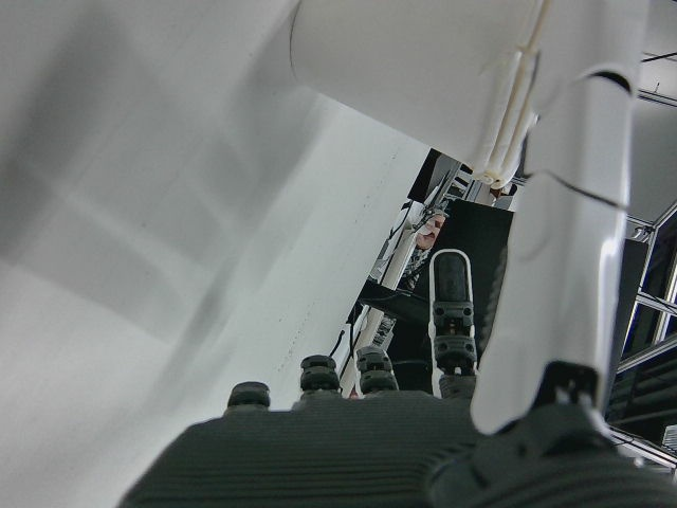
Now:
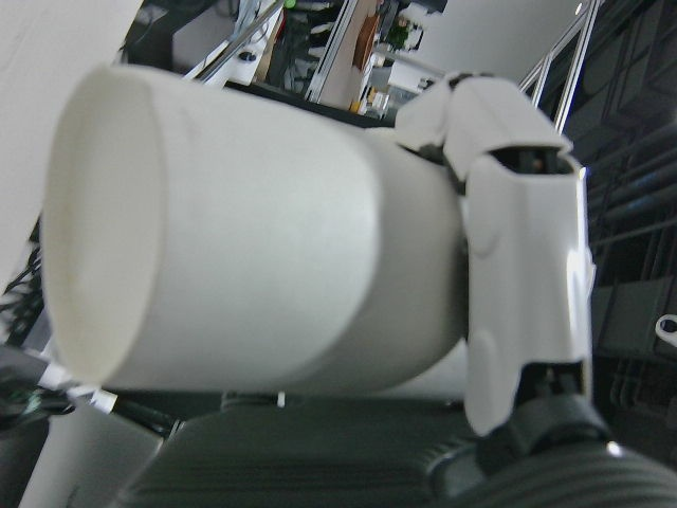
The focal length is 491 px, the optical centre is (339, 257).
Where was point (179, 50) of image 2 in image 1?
[434, 173]
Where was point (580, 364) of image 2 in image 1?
on the gripper
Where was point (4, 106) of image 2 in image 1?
[370, 212]
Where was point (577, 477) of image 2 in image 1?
on the gripper
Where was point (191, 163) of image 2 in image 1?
out of view
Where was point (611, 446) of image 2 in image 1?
on the gripper
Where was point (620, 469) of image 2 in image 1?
on the gripper
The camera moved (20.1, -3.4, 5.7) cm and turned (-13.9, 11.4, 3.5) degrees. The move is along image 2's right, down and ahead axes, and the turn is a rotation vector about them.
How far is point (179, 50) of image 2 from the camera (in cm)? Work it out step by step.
Same point in image 1: (434, 173)
Lens distortion: small
Without the rotation = (434, 173) rotated by (13.9, -11.4, -3.5) degrees = (329, 42)
Disparity in x = 329 - 179 = 150 px
Pixels from centre = 329 - 339 = -10 px
Depth = (focal length * move right - pixels from centre * move ahead) / disparity = (491 * 20.1 - (-10) * 5.7) / 150 = (9869.1 - (-57)) / 150 = 9926.1 / 150 = 66.2 cm
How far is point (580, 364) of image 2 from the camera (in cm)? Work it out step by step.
Same point in image 1: it moves with the camera, so can't triangulate
Estimated depth ~ 9.6 cm
